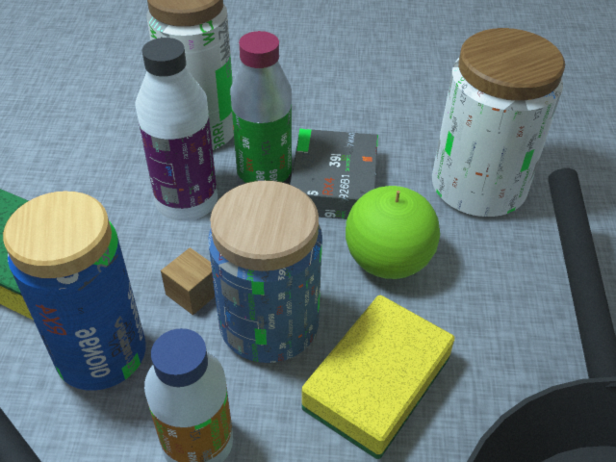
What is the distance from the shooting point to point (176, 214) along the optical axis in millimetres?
602

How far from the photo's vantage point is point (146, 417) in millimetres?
484

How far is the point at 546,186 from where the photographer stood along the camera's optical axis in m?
0.64

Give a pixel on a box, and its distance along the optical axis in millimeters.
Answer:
(335, 168), 615 millimeters

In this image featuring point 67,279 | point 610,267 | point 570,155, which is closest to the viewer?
point 67,279

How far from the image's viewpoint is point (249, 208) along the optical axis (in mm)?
455

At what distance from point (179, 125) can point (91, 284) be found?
0.532 ft

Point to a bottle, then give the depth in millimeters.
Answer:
(175,133), 538 millimeters

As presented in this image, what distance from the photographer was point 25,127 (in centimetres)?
68.7

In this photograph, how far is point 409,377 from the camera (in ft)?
1.56

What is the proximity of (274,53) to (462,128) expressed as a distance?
0.15 m

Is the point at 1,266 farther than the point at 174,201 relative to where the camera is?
No

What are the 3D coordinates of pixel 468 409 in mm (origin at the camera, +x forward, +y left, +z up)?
(492, -109, -122)

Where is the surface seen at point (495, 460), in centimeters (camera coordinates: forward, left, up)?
(43.7, -11.4, -13.9)

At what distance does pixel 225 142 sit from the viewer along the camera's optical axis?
66.6 cm

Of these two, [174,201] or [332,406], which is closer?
[332,406]

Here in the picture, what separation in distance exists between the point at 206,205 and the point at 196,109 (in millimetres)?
98

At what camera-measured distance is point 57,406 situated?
0.49 meters

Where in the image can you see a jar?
(497, 120)

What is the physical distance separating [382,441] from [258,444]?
8.3 centimetres
